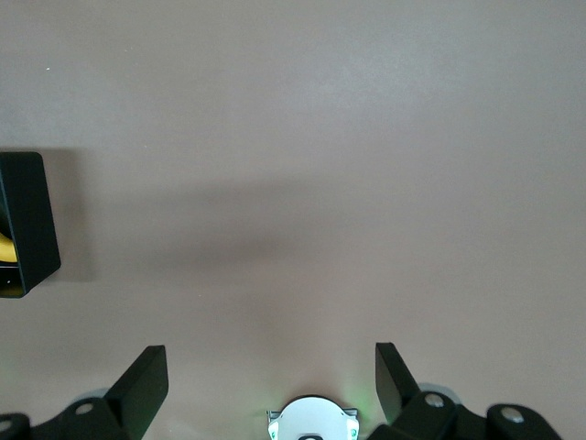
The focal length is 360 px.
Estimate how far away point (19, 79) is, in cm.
59.5
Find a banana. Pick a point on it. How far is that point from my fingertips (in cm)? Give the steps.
Where the fingertips would meet: pixel (271, 350), depth ≈ 16.4 cm
Banana: pixel (6, 247), depth ≈ 60.2 cm
Forward = object depth - fingertip depth = 60.2 - 16.4 = 43.8 cm
Right of the fingertips ≈ -48.4 cm
Down from the fingertips ≈ -1.6 cm
Straight-line distance = sqrt(forward^2 + right^2 + down^2) = sqrt(43.8^2 + (-48.4)^2 + (-1.6)^2) = 65.3 cm
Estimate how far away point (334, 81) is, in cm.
56.9
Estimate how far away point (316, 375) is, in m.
0.72
